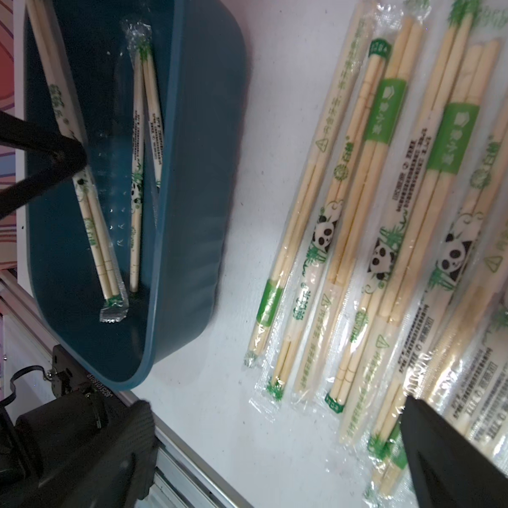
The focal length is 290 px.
Say whether the teal storage box at <200, 50> is less than 300 millimetres from the pincer tips. Return a boolean.

true

